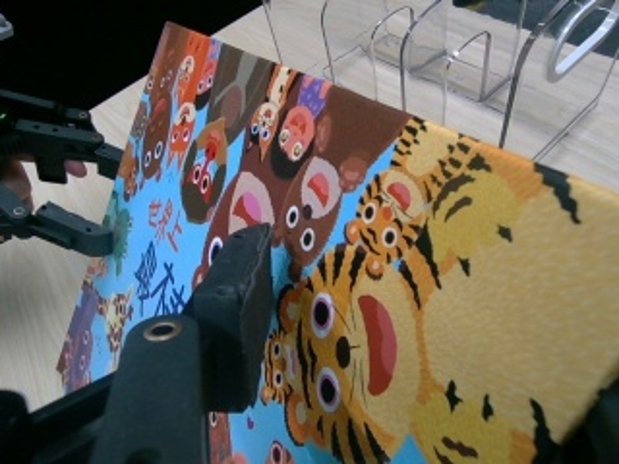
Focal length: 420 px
- the point at (405,430) depth: 2.7 inches
- the point at (43,294) / the point at (58,337) distance: 2.0 inches
- the point at (225,358) distance to camera: 2.9 inches
- depth reading for the point at (469,343): 2.4 inches
- the point at (414,435) depth estimate: 2.7 inches
